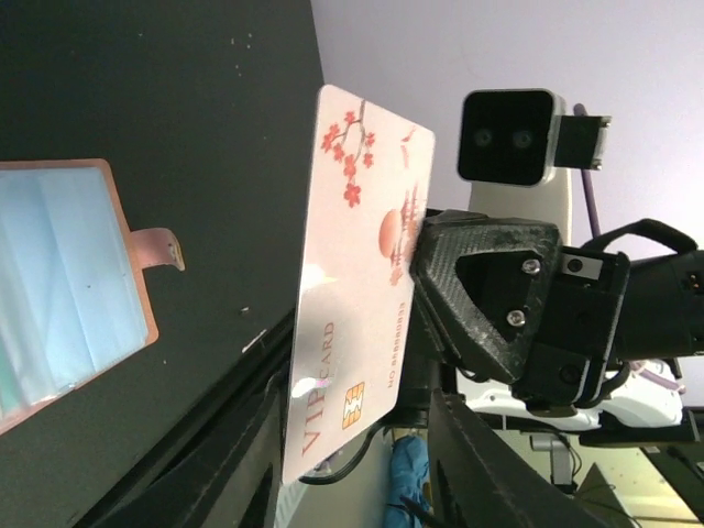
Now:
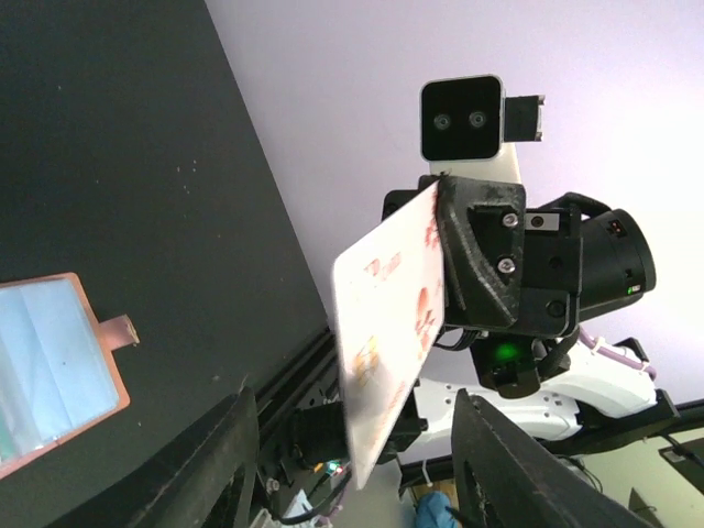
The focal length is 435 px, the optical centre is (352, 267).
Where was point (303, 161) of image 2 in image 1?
[357, 63]
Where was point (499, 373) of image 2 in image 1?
moved
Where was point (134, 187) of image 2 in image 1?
[183, 54]
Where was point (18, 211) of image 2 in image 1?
[36, 55]
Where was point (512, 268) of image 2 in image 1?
moved
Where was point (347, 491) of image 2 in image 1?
hidden
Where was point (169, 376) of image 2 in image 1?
[201, 305]
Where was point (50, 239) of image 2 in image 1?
[77, 106]
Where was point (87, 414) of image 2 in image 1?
[111, 352]
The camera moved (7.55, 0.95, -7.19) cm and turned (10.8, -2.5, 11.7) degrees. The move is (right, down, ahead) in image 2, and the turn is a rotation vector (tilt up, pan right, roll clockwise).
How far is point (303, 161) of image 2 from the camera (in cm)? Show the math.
In image 1: (357, 63)
Lens distortion: small
Corrected for the turn = (357, 63) rotated by (-10.8, 2.5, -11.7) degrees = (344, 157)
Parallax in x = 344 - 303 = 41 px
Pixels from centre = 344 - 352 = -8 px
Depth = (focal length * move right - pixels from centre * move ahead) / parallax = (435 * 7.55 - (-8) * (-7.19)) / 41 = (3284.25 - 57.52) / 41 = 3226.73 / 41 = 78.7 cm
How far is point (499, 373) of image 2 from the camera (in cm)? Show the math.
In image 1: it moved, so can't triangulate
Depth by eye: about 31.7 cm
